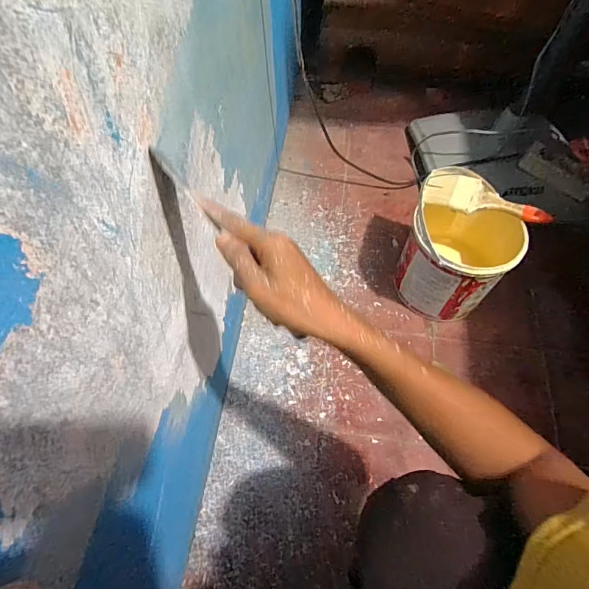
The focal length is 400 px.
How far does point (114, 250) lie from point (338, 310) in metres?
0.174

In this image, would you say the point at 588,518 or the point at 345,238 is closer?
the point at 588,518

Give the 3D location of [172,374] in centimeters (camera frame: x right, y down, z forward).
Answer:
(-13.5, 8.8, 44.3)

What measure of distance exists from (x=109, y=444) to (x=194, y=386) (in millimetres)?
200

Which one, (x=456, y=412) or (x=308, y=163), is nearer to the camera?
(x=456, y=412)

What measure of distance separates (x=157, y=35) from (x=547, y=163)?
2.725 feet

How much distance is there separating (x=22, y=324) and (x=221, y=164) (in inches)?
14.35

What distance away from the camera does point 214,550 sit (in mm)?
604

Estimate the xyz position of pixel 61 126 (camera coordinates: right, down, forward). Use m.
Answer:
(-0.130, -0.094, 0.224)

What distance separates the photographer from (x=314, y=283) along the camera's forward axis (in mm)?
319

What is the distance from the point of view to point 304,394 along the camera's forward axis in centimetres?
71.2

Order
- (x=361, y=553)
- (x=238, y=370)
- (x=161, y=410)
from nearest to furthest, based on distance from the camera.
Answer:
(x=161, y=410), (x=361, y=553), (x=238, y=370)

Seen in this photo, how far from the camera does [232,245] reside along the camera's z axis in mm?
333

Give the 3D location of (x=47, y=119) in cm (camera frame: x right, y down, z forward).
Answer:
(-13.0, -9.2, 21.2)

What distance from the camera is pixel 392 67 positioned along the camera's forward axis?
1.046 m

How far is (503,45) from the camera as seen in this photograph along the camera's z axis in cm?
90.2

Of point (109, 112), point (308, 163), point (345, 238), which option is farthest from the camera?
point (308, 163)

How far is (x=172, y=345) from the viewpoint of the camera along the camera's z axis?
434 millimetres

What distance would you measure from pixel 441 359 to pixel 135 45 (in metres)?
0.661

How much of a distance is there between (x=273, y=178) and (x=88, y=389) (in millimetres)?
715

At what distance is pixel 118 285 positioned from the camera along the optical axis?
30.9 centimetres

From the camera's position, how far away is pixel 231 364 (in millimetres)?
737

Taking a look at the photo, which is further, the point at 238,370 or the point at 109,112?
the point at 238,370
